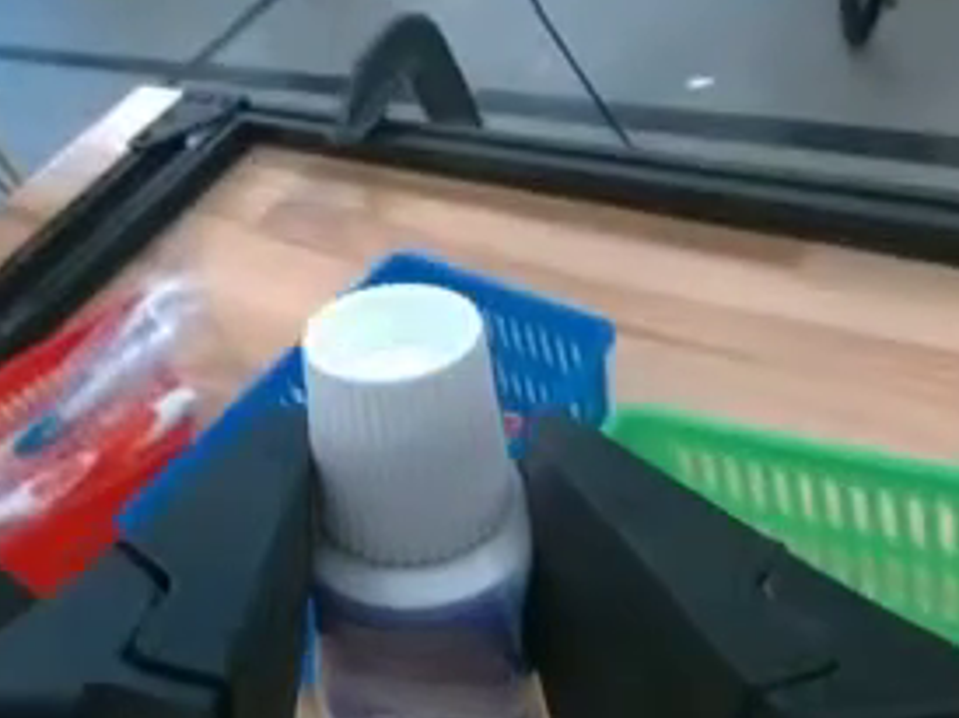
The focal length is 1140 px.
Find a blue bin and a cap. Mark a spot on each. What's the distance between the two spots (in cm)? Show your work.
Blue bin: at (551, 337), depth ~ 39.5 cm
Cap: at (400, 401), depth ~ 9.0 cm
Offset across the image ~ 7.5 cm
Depth offset = 39.5 - 9.0 = 30.5 cm
Total distance = sqrt(offset across the image**2 + depth offset**2) = sqrt(7.5**2 + 30.5**2) = 31.4 cm
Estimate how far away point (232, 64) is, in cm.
294.9
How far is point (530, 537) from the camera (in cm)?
9.6
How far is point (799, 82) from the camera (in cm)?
190.4
